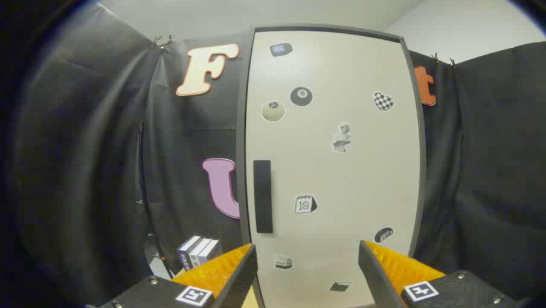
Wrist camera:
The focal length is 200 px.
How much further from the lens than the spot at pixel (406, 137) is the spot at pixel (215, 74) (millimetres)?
Depth difference is 501 mm.

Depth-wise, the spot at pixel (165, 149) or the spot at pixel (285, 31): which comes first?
The spot at pixel (285, 31) is nearer.

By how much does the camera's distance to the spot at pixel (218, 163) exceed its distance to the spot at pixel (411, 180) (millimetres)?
That's about 494 mm.

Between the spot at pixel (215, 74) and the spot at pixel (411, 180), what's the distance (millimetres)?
It's about 894 mm.

